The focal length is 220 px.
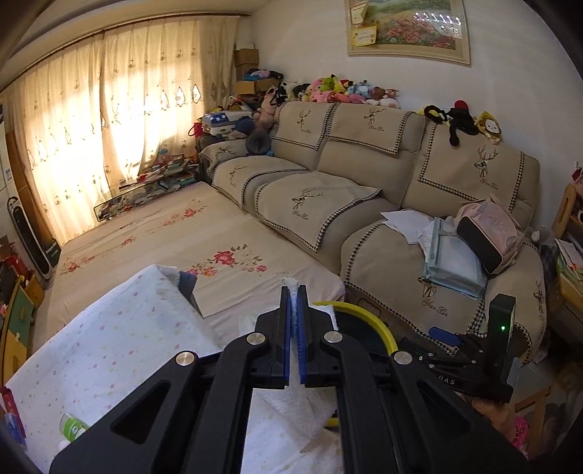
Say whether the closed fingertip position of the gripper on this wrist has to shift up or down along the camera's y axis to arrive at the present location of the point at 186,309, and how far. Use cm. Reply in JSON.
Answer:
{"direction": "down", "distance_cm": 8.6}

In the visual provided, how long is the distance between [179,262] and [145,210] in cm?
103.9

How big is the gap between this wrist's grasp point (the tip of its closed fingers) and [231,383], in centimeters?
7.6

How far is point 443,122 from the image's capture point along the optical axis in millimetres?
992

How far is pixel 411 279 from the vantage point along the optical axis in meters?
0.751

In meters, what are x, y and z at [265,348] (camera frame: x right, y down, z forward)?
(-0.009, 0.040, 0.076)

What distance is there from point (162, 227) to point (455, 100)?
2325 mm

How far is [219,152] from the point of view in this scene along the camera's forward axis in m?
1.891

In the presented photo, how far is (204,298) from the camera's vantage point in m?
1.023

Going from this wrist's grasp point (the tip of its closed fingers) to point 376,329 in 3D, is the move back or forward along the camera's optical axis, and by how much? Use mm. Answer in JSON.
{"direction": "forward", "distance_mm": 244}

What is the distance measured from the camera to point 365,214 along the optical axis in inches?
42.62

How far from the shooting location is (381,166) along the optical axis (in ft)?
4.182

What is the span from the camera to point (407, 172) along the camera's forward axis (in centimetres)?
117.6

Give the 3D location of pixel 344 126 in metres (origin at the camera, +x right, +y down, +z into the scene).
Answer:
(0.398, -0.822, 1.433)

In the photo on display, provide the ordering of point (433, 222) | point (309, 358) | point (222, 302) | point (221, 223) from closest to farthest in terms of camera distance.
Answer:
point (309, 358)
point (433, 222)
point (222, 302)
point (221, 223)

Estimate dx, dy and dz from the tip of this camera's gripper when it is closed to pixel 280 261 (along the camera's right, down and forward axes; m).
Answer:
(-0.050, 0.083, 1.090)

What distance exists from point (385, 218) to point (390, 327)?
1.802 feet

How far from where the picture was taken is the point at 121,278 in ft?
3.689

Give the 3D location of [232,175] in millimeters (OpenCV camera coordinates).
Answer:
(-452, -517, 1685)

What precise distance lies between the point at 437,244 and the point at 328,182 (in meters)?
0.779

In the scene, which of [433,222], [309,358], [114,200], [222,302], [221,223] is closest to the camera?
[309,358]

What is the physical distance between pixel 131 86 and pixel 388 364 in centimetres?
287.8

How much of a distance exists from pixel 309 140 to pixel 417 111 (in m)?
0.898

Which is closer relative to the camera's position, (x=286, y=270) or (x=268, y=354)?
(x=268, y=354)

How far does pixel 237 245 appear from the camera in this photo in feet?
4.444

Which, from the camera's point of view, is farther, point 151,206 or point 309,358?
point 151,206

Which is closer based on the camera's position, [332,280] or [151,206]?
[332,280]
